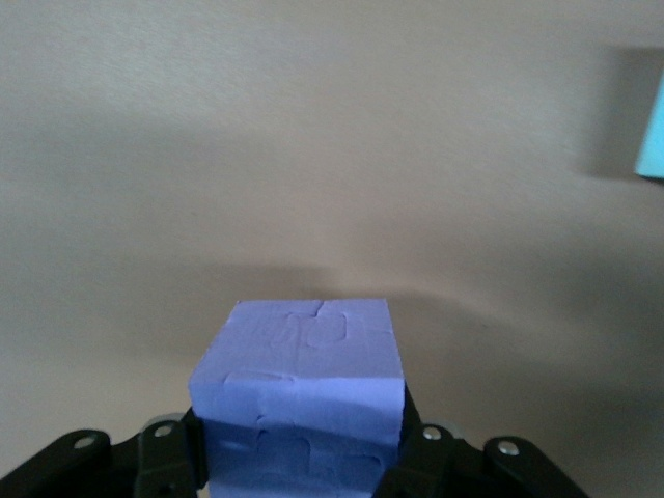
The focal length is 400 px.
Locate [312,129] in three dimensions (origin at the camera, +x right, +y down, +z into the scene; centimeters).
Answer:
(-1.2, -6.4, 20.6)

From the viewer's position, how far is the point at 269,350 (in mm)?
126

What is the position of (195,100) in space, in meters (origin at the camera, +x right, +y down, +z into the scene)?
(-0.072, -0.079, 0.207)

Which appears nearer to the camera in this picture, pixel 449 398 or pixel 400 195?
pixel 400 195

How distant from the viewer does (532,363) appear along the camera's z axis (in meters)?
0.228

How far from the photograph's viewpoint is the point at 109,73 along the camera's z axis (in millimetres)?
207

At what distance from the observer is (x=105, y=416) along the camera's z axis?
10.08 inches

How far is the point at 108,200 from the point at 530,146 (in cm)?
22.7

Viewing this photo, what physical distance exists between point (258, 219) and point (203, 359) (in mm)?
109

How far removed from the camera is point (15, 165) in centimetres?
22.2

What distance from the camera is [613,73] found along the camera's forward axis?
190 millimetres

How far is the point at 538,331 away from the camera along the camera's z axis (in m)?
0.223

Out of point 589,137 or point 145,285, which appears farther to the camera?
point 145,285

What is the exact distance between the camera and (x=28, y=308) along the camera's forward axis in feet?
0.794

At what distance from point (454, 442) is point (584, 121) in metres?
0.170

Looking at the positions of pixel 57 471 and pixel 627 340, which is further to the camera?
pixel 627 340

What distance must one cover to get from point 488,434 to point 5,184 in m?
0.315

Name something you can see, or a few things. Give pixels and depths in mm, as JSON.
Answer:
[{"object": "purple block", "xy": [302, 406], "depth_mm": 113}]
